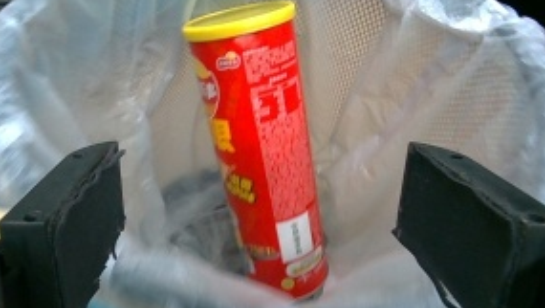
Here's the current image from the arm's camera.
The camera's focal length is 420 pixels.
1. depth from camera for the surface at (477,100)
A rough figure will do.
Maybe 22 cm.
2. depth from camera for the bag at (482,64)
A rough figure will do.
Maybe 21 cm.
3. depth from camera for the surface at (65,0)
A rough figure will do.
Maybe 19 cm.
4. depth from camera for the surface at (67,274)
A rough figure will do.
Maybe 7 cm.
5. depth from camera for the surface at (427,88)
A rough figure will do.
Maybe 24 cm.
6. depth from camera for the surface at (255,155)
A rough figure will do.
Maybe 22 cm.
